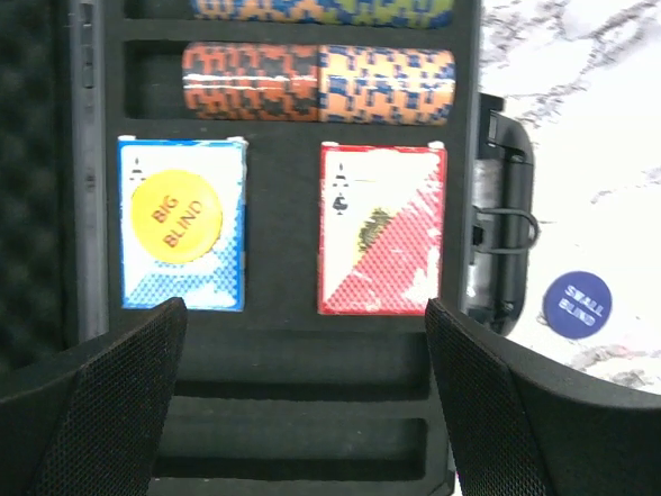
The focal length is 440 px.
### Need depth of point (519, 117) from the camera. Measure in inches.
11.7 in

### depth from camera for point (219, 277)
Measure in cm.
23.6 cm

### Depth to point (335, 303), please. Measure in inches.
9.5 in

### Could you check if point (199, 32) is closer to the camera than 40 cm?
yes

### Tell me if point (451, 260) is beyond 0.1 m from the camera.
yes

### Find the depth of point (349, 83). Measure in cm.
22.2 cm

